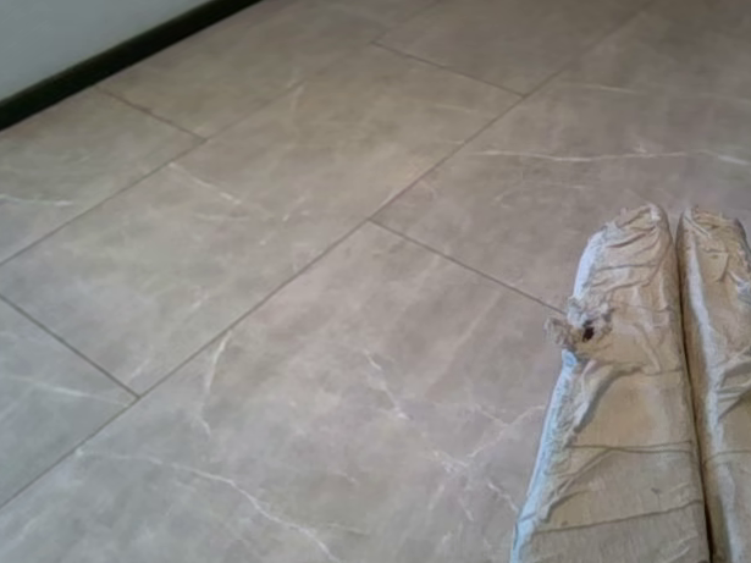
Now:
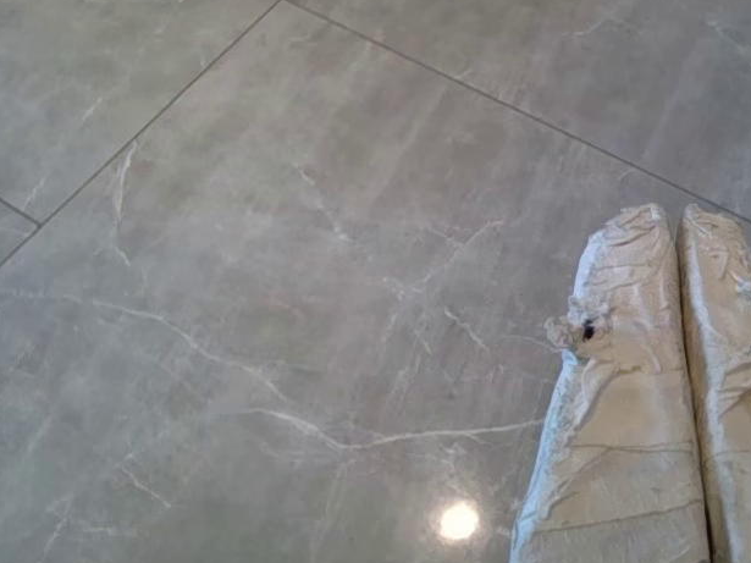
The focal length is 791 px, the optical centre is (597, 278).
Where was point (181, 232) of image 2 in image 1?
[259, 407]
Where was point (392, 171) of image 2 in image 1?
[450, 360]
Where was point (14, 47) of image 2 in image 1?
[142, 253]
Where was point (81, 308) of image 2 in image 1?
[161, 470]
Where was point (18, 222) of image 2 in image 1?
[120, 394]
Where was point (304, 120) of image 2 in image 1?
[377, 316]
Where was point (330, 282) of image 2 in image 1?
[386, 454]
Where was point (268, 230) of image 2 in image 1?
[335, 407]
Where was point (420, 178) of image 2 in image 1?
[474, 367]
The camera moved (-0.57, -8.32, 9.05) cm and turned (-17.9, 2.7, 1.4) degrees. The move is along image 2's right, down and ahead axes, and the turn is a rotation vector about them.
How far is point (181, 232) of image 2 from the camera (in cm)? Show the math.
In image 1: (259, 407)
Lens distortion: small
Without the rotation = (259, 407) rotated by (17.9, -2.7, -1.4) degrees = (215, 167)
Disparity in y = 167 - 232 = -65 px
Pixels from centre = 167 - 278 = -111 px
Depth = (focal length · move down - pixels from centre · move ahead) / disparity = (791 · (-8.32) - (-111) · 9.05) / (-65) = (-6581.12 - (-1004.55)) / (-65) = -5576.57 / (-65) = 85.8 cm
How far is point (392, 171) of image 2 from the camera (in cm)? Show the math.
In image 1: (450, 360)
Lens distortion: small
Without the rotation = (450, 360) rotated by (17.9, -2.7, -1.4) degrees = (407, 114)
Disparity in y = 114 - 171 = -57 px
Pixels from centre = 114 - 278 = -164 px
Depth = (focal length · move down - pixels from centre · move ahead) / disparity = (791 · (-8.32) - (-164) · 9.05) / (-57) = (-6581.12 - (-1484.2)) / (-57) = -5096.92 / (-57) = 89.4 cm
